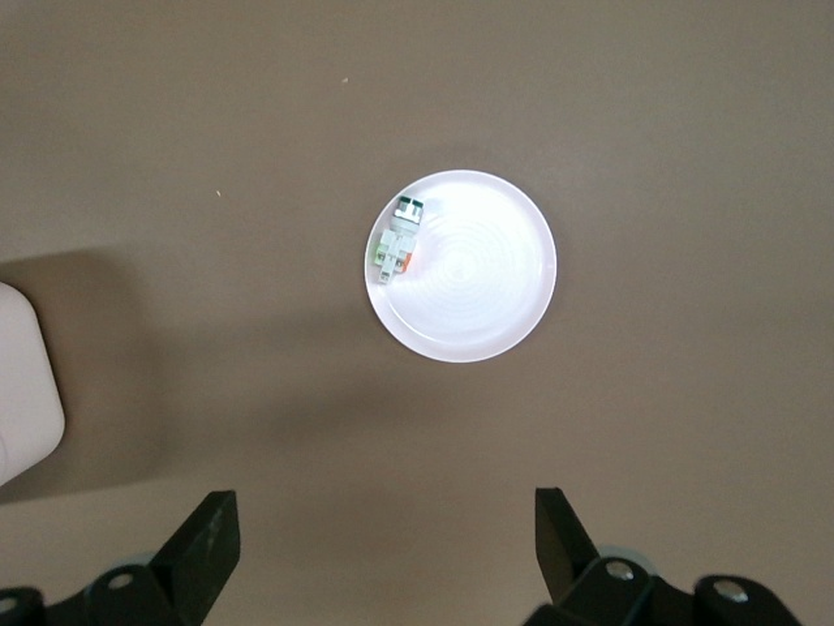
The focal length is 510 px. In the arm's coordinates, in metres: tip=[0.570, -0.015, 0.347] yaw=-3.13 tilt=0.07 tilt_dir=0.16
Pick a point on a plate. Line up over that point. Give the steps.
Plate: at (473, 292)
Going straight down, the gripper lands at: (429, 330)
Error right in the image ≈ 0.043 m
Error up in the image ≈ 0.037 m
Image right, in the arm's axes = (cos(yaw), sin(yaw)) = (cos(-3.13), sin(-3.13)) = (-1.000, -0.012)
Image up, in the arm's axes = (-sin(yaw), cos(yaw)) = (0.012, -1.000)
Move = error right × image right + error up × image up = 0.043 × (-1.000, -0.012) + 0.037 × (0.012, -1.000) = (-0.043, -0.038) m
Target = tip + move = (0.570, -0.015) + (-0.043, -0.038) = (0.527, -0.053) m
Length of the move = √((-0.043)² + (-0.038)²) = 0.057 m
Lined up before moving (within 0.02 m)? 0.057 ≥ 0.02, so no
